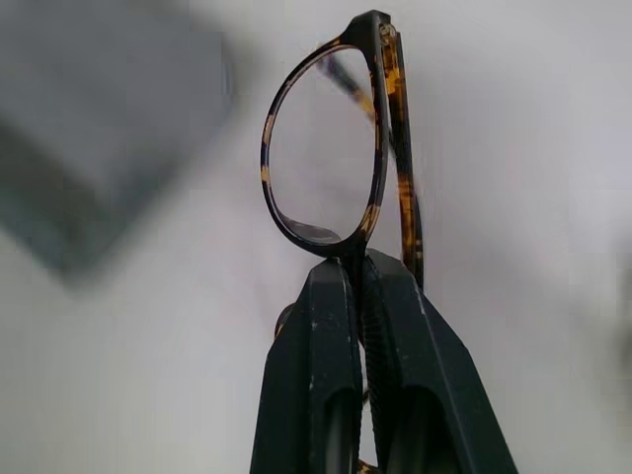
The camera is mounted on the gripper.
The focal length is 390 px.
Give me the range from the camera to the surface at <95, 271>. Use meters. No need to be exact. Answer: 0.16 meters
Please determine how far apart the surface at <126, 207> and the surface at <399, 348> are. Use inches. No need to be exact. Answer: 6 inches
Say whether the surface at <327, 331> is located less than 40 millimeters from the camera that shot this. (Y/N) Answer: N
